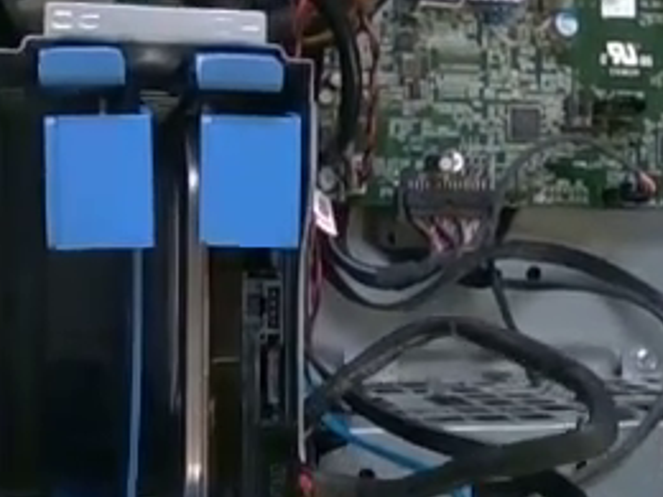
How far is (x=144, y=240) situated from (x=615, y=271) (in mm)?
230

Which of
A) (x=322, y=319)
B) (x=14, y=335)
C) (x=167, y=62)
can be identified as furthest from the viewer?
(x=322, y=319)

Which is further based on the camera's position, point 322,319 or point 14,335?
point 322,319

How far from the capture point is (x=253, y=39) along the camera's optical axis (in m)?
0.200

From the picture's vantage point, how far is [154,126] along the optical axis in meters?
0.204

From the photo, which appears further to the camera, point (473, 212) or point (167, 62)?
point (473, 212)

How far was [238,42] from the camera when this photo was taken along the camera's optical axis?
0.200 meters

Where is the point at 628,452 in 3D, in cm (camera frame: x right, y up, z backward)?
(8.0, -5.5, -28.3)

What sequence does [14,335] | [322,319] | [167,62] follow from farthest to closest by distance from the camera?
[322,319], [14,335], [167,62]

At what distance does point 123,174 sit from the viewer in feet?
0.637

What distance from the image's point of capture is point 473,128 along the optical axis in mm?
356

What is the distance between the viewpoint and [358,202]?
1.138 feet

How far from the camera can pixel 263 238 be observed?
0.201 metres

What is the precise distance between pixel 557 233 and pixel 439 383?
7.2 cm

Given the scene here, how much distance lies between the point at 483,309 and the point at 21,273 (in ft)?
0.526

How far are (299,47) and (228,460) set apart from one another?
0.423 feet

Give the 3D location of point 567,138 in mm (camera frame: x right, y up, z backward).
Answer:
(81, 38, -359)

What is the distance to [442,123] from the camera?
13.92 inches

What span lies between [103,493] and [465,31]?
19.7cm

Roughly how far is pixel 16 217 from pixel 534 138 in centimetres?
18.0

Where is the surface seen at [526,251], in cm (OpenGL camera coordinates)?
(6.7, -0.1, -36.0)

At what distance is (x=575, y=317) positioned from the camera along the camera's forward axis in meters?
0.377
